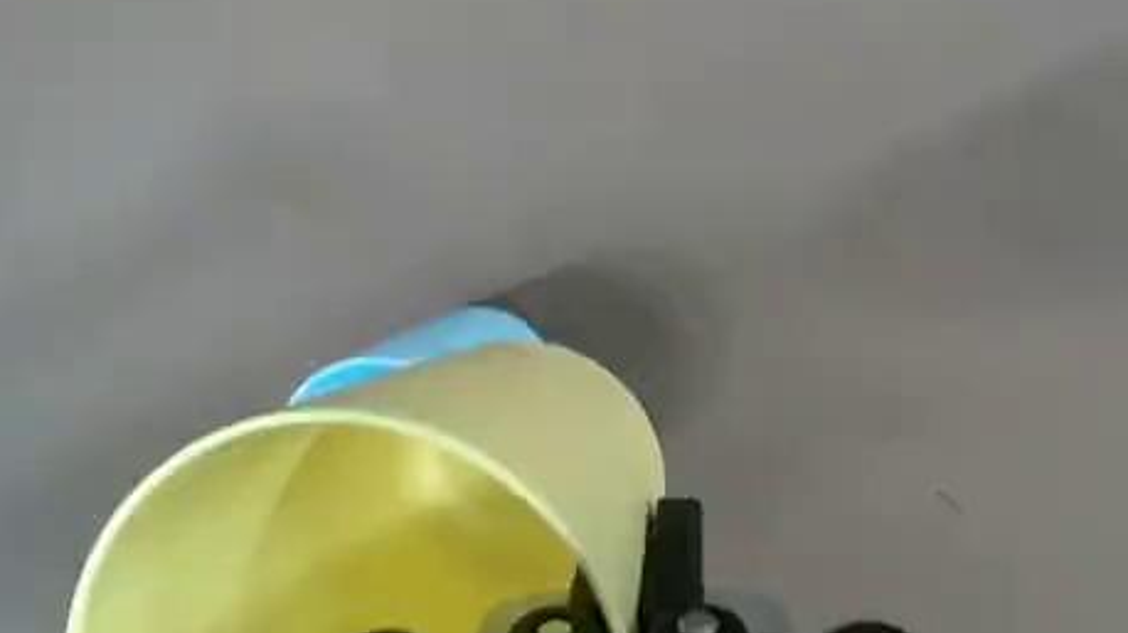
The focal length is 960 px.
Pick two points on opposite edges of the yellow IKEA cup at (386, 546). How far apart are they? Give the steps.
Real span ≈ 7.5 cm
Edge pixels: (79, 582), (646, 516)
Apparent span = sqrt((646 - 79)^2 + (582 - 516)^2) = 571 px
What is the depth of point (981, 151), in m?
0.325
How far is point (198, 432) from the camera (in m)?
0.400
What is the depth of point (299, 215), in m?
0.372
